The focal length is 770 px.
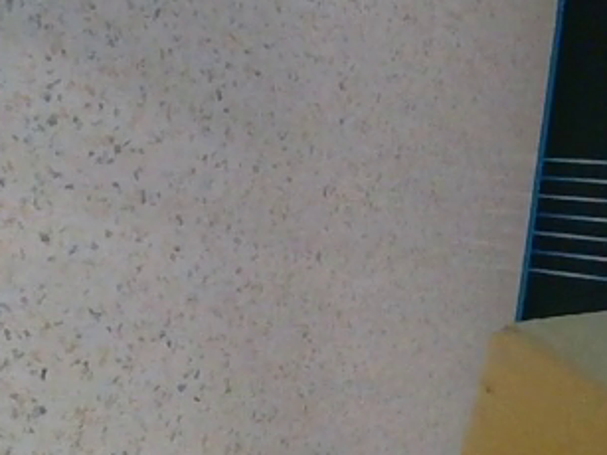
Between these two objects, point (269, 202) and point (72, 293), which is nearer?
point (72, 293)

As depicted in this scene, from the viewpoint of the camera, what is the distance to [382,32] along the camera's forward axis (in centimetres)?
41.6

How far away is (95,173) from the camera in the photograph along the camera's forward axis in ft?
0.80

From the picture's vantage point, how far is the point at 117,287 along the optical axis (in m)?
0.26

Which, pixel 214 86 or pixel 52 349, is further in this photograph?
pixel 214 86

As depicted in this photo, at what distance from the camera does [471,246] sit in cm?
58.4

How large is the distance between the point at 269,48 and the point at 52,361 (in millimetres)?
160

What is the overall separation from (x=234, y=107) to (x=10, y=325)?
129mm

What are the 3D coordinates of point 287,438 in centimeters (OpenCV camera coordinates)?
(-0.8, 10.2, 37.1)

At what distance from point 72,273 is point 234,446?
0.13m

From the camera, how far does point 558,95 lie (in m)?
0.79

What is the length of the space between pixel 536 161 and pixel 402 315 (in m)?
0.31

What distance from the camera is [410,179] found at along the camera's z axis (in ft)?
1.54

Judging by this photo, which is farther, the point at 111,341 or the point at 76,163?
the point at 111,341

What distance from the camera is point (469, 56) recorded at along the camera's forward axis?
54.1 cm

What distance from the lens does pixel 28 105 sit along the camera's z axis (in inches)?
8.60

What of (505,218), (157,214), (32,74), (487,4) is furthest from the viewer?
(505,218)

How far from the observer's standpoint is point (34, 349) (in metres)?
0.23

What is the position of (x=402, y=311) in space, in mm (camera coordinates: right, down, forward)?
(60, 52, 480)

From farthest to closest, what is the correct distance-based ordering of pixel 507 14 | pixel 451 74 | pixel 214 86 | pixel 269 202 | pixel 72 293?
pixel 507 14
pixel 451 74
pixel 269 202
pixel 214 86
pixel 72 293

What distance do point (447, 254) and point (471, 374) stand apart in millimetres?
127

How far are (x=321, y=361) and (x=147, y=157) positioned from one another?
0.17 meters

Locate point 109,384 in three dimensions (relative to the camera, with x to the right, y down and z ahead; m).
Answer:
(-0.066, 0.054, 0.259)
